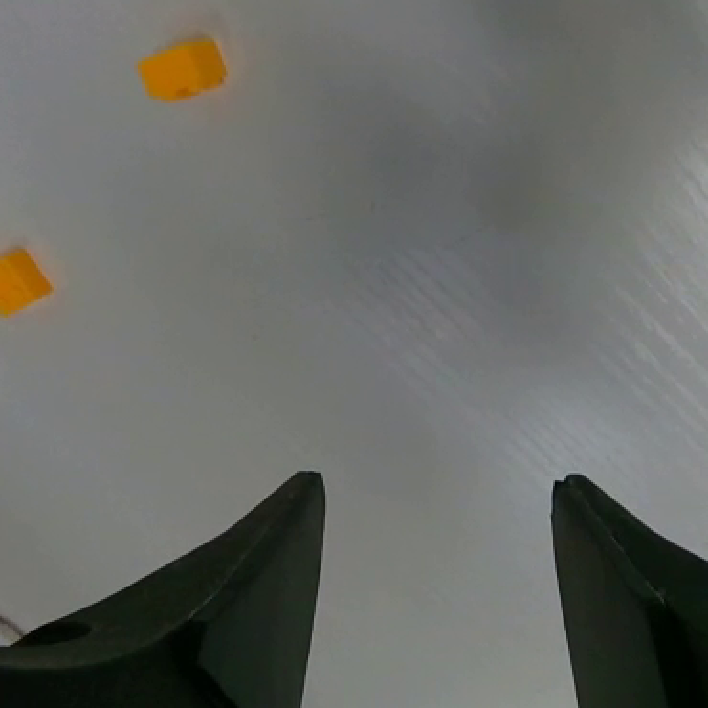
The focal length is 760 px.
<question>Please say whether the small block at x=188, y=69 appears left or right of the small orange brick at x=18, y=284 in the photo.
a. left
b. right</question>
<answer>b.</answer>
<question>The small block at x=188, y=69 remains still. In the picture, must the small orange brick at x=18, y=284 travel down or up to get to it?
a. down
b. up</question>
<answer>b.</answer>
